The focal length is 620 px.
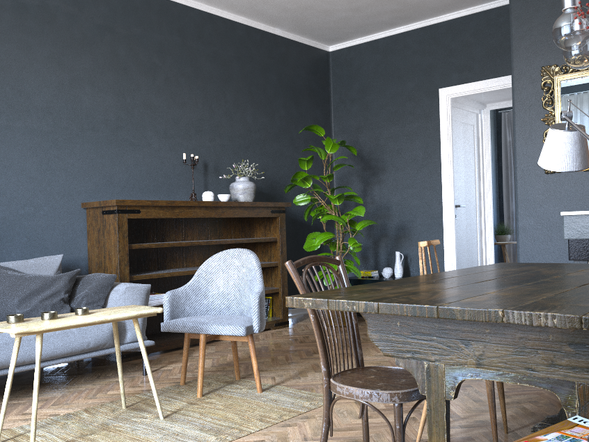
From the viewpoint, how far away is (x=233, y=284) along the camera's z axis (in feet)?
12.4

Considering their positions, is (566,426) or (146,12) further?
(146,12)

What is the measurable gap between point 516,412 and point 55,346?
247cm

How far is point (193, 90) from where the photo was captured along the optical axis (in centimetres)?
555

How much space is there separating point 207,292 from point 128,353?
1.06 meters

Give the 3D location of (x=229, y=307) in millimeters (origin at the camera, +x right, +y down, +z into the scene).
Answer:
(-400, 529, 3770)

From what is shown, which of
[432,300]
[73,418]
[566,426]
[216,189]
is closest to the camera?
[566,426]

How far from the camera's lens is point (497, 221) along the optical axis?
423 inches

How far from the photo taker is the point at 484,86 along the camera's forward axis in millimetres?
5932

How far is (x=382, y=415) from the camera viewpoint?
1.95 m

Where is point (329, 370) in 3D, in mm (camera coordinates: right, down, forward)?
(122, 522, 2145)

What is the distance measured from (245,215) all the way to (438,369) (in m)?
3.84

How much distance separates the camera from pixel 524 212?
15.1 feet

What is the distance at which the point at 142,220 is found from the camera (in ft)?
16.5

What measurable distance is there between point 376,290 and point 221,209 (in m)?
3.43

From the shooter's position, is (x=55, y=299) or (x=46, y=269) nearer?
(x=55, y=299)

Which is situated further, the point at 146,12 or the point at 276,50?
the point at 276,50

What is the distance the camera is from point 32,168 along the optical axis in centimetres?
437

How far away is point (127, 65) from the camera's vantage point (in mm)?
5020

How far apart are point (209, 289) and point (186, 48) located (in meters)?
2.64

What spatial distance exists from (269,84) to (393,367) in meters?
4.56

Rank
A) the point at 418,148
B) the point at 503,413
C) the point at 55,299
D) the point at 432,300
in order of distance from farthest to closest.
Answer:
the point at 418,148 > the point at 55,299 > the point at 503,413 > the point at 432,300

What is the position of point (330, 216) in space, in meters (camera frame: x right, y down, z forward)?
(0.33, -0.04, 5.65)
